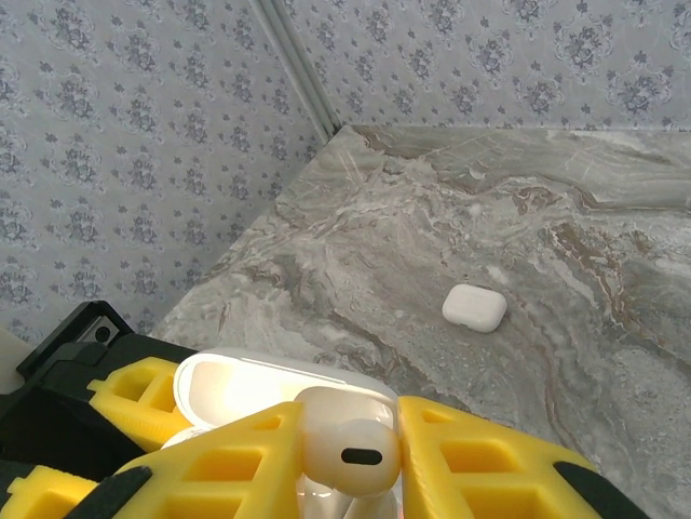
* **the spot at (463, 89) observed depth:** 63.7 cm
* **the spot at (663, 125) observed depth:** 50.5 cm
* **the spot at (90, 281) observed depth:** 62.1 cm
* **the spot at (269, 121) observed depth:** 78.8 cm
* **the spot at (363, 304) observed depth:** 50.2 cm
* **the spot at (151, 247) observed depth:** 67.8 cm
